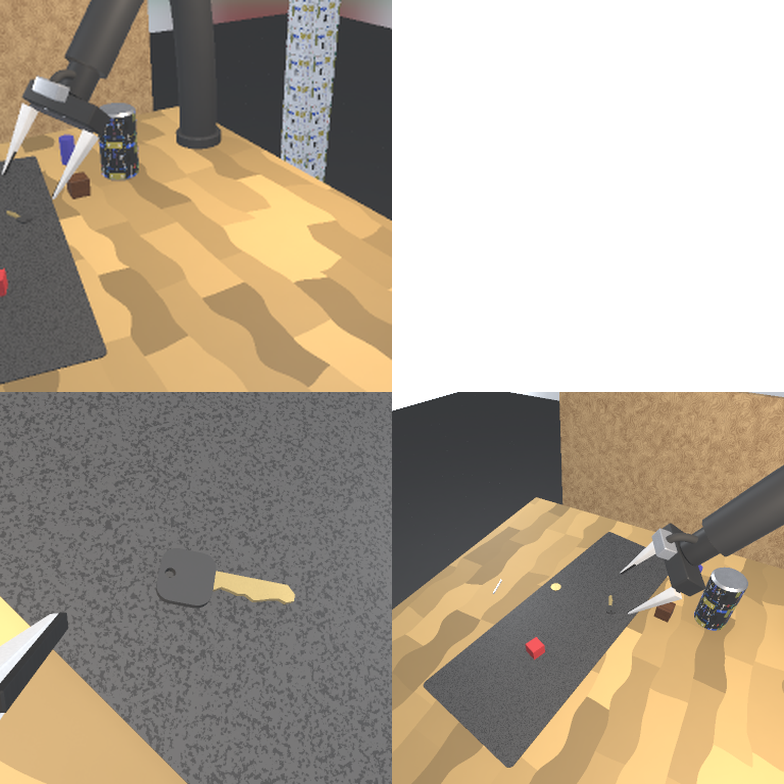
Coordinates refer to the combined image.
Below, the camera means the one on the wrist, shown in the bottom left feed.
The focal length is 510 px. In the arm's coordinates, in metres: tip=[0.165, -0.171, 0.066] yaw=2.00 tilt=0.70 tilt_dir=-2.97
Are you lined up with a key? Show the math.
Key: pixel (206, 580)
Spot straight below the gripper: (208, 649)
Gap right in the picture ≈ -0.001 m
Gap up in the picture ≈ 0.024 m
Picture right, in the arm's axes = (cos(yaw), sin(yaw)) = (cos(2.00), sin(2.00)) = (-0.416, 0.909)
Picture up, in the arm's axes = (-sin(yaw), cos(yaw)) = (-0.909, -0.416)
Move = gap right · picture right + gap up · picture up = -0.001 · (-0.416, 0.909) + 0.024 · (-0.909, -0.416) = (-0.021, -0.011) m
New position = tip + move = (0.165, -0.171) + (-0.021, -0.011) = (0.144, -0.182) m
Distance to move = √((-0.021)² + (-0.011)²) = 0.024 m
Lined up (within 0.02 m)? 0.024 ≥ 0.02, so no
